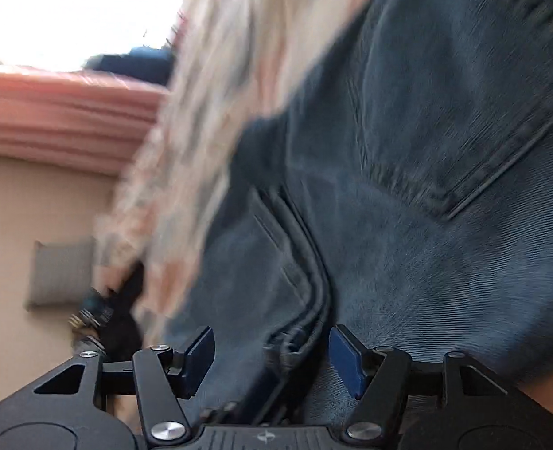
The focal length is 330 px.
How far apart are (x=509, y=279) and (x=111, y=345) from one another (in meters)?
0.986

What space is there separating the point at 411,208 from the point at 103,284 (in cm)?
119.4

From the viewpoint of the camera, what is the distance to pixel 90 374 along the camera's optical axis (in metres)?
0.070

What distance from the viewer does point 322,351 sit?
0.179 m

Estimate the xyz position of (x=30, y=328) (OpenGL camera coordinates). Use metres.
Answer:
(-1.238, -0.481, -1.257)

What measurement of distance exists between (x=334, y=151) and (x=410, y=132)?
0.060 metres

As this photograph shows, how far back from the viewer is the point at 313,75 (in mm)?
208

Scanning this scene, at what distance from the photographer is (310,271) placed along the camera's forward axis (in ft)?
0.689

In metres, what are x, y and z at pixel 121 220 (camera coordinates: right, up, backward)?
(-0.587, 0.027, -1.155)

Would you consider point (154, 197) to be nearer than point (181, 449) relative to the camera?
No

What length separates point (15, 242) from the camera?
1.513 m

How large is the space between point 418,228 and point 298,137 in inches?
4.77

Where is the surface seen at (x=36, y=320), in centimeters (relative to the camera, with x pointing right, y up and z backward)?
(-122.0, -44.8, -129.9)

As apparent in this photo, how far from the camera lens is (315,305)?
19.2 centimetres

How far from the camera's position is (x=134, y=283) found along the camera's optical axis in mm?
985

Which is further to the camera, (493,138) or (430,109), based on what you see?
(430,109)

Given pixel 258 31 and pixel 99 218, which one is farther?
pixel 99 218

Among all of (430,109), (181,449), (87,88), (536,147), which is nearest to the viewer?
(181,449)

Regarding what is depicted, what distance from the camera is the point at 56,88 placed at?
1.575m

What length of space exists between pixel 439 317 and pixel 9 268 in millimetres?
2032

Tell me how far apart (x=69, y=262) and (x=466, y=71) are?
1810 mm

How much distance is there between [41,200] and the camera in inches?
70.83

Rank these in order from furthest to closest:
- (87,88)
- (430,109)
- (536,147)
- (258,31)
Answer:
(87,88) → (258,31) → (430,109) → (536,147)
